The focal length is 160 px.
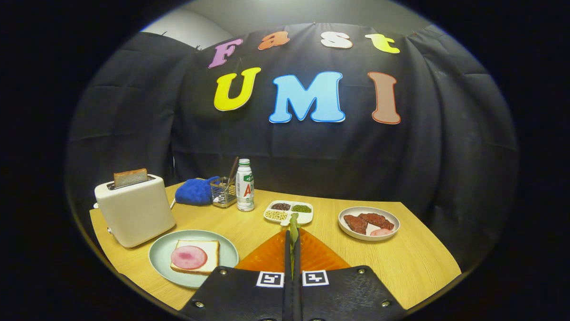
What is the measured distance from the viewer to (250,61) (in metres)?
0.765

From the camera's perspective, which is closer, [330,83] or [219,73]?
[330,83]

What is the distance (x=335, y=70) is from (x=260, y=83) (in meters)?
0.398

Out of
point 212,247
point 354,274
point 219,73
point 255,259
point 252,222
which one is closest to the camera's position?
point 354,274

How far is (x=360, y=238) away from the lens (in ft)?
1.091

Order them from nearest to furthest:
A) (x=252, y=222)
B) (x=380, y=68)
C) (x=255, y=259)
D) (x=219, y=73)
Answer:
(x=255, y=259), (x=252, y=222), (x=380, y=68), (x=219, y=73)

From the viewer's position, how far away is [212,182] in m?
0.543

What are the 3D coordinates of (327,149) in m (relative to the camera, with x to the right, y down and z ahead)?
(0.190, -0.056, 0.676)

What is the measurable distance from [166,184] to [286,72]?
1.259 meters

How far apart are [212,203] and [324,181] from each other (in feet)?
1.637

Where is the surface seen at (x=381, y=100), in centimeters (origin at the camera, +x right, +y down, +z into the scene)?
(44.6, -33.6, 58.1)

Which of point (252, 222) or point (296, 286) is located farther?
point (252, 222)

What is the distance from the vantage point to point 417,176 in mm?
573

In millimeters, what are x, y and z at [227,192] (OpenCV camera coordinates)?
(-219, 134, 550)

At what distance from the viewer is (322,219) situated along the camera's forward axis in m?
0.479

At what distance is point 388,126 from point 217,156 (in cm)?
91.7

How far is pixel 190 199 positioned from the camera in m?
0.494

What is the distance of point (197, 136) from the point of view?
34.49 inches

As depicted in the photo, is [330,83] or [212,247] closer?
[212,247]

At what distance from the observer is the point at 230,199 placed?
55.9 cm

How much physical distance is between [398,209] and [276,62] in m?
1.046

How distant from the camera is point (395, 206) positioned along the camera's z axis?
1.756 feet

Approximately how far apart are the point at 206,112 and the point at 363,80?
910mm
